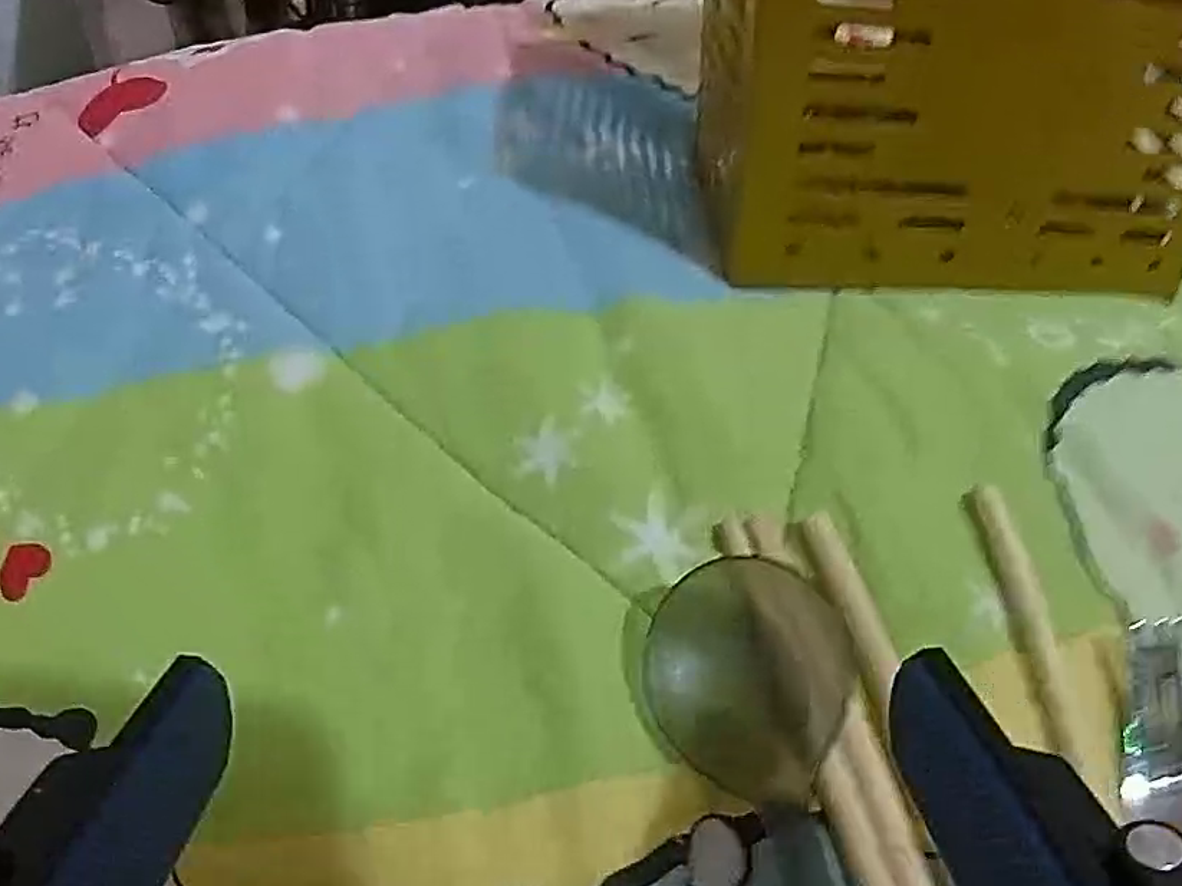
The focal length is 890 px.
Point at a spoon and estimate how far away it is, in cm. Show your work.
Pixel: (746, 684)
Edge pixels: (698, 771), (797, 567)
Apparent size = √((797 - 698)² + (771 - 567)²) = 227 px
Real size ≈ 4.0 cm
Distance = focal length · real size / apparent size = 890 · 4.0 / 227 = 15.7 cm
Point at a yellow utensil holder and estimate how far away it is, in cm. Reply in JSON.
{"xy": [975, 42], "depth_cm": 18.1}
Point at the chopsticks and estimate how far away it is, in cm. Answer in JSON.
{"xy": [902, 878], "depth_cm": 12.5}
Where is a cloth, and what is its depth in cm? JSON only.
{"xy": [270, 432], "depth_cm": 20.0}
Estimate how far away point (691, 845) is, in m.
0.137
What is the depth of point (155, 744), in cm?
9.0
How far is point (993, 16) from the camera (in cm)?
17.6
